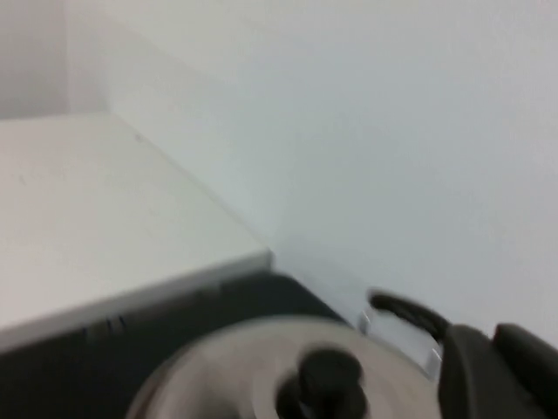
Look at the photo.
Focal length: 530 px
point-to-point distance the lid at (x=227, y=367)–point (x=464, y=354) = 296 mm
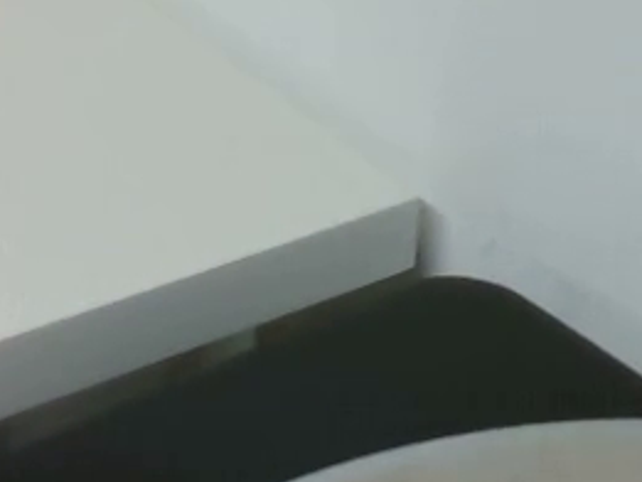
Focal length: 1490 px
point-to-point distance point (x=330, y=18)–point (x=621, y=197) = 171 mm
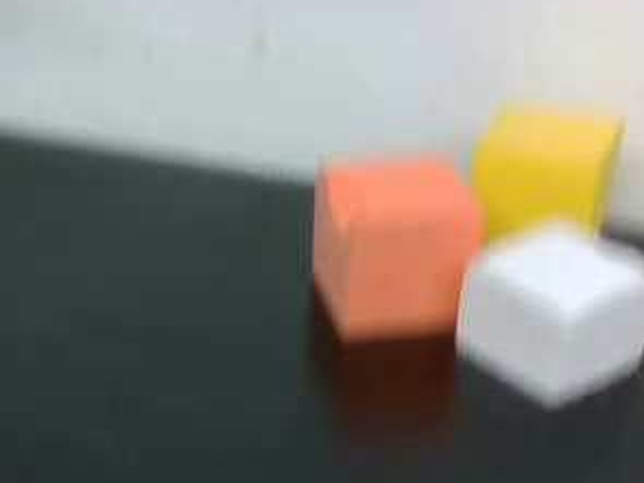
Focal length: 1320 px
point-to-point distance point (x=14, y=438)–point (x=529, y=392) = 133 mm
